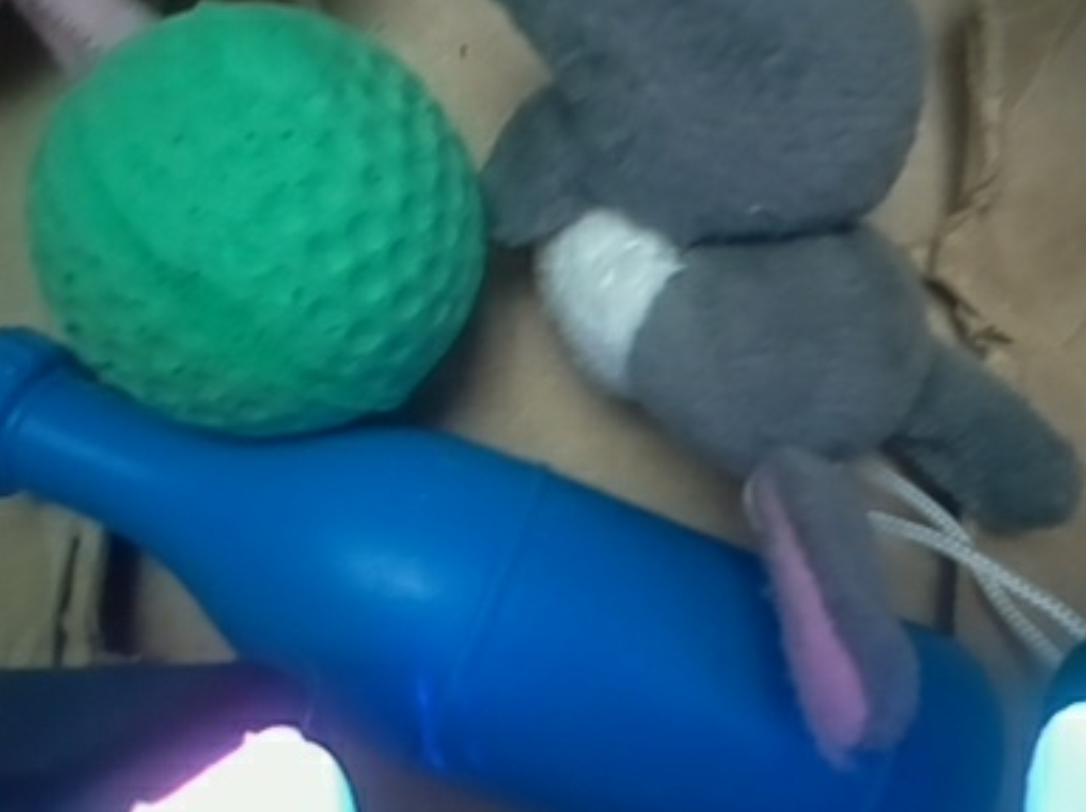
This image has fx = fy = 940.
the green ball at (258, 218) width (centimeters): 4
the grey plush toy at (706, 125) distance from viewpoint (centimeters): 8
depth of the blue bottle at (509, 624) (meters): 0.08
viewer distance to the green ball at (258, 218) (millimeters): 76
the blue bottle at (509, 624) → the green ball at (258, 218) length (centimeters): 4
